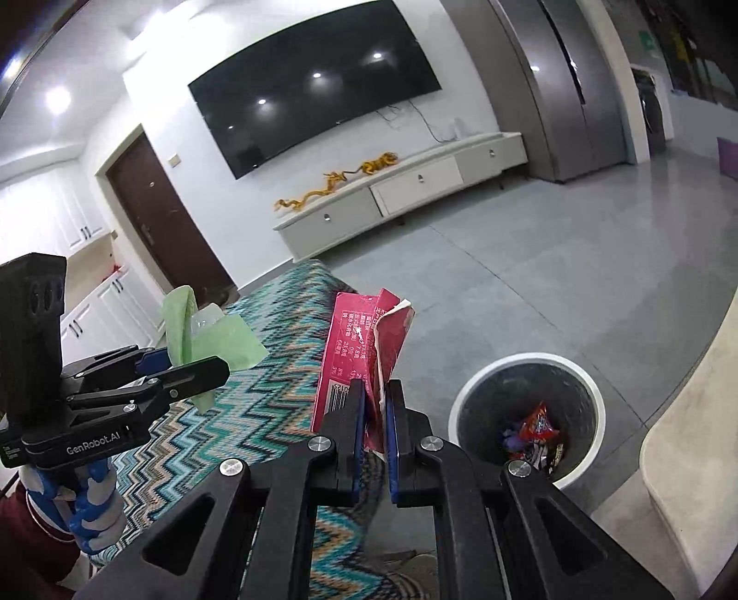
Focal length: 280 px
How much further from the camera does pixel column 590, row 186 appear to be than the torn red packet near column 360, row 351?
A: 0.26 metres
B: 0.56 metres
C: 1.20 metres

C

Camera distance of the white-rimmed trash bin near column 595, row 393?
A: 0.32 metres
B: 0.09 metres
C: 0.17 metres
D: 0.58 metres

A

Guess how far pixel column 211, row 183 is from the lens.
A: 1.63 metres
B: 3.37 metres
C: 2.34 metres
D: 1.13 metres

A

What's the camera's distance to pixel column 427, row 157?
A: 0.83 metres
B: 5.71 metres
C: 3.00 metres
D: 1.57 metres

D

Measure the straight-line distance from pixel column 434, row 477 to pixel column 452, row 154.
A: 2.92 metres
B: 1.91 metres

B

